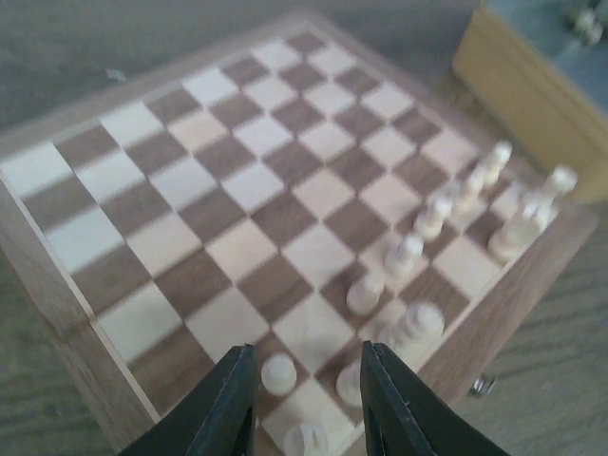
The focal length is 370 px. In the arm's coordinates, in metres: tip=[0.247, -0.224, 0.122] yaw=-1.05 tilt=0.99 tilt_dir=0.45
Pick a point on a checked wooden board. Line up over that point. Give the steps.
Checked wooden board: pixel (210, 214)
Where the gripper would land: (291, 406)
Error right in the picture ≈ -0.048 m
Error up in the picture ≈ 0.099 m
Picture right, in the arm's axes = (cos(yaw), sin(yaw)) = (cos(-1.05), sin(-1.05)) = (0.498, -0.867)
Picture up, in the arm's axes = (-sin(yaw), cos(yaw)) = (0.867, 0.498)
Move = error right × picture right + error up × picture up = -0.048 × (0.498, -0.867) + 0.099 × (0.867, 0.498) = (0.062, 0.091) m
New position = tip + move = (0.247, -0.224) + (0.062, 0.091) = (0.309, -0.133) m
Distance to move = √(0.062² + 0.091²) = 0.110 m
Lined up before the move (within 0.02 m)? 0.110 ≥ 0.02, so no
